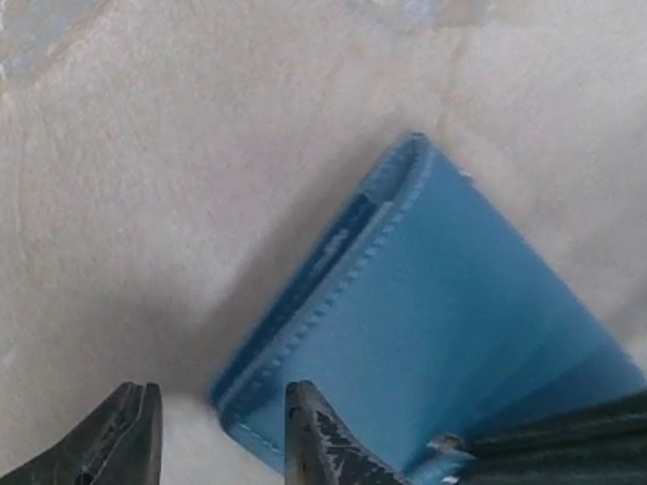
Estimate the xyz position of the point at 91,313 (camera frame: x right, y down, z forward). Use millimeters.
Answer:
(-46, 14, 151)

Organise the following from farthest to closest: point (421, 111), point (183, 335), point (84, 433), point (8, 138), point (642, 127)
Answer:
1. point (642, 127)
2. point (421, 111)
3. point (183, 335)
4. point (8, 138)
5. point (84, 433)

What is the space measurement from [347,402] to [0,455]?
71 mm

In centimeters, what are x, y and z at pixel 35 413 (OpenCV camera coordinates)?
(-5.7, 3.4, 14.8)

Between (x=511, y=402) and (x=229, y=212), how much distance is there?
0.080 metres

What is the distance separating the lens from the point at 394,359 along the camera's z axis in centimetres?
16.9

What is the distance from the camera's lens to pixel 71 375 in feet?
0.495

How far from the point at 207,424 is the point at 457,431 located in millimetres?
57

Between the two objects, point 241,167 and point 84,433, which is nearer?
point 84,433

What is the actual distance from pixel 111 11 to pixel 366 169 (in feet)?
0.213

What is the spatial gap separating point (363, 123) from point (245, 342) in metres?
0.055

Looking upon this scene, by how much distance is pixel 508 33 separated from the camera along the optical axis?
19.1 centimetres

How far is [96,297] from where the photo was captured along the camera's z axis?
0.151 metres

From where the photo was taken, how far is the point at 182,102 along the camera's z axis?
0.507 ft

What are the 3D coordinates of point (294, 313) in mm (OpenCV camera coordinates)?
(-7, 15, 166)

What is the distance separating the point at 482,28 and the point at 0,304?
124mm

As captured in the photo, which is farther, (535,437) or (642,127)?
(642,127)

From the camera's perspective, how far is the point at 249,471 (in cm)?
17.4

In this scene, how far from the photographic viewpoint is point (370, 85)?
6.89 inches

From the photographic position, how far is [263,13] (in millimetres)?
160

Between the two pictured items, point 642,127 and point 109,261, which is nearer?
point 109,261

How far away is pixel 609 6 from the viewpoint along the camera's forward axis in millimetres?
206

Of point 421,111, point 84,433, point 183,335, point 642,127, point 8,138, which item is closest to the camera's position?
point 84,433
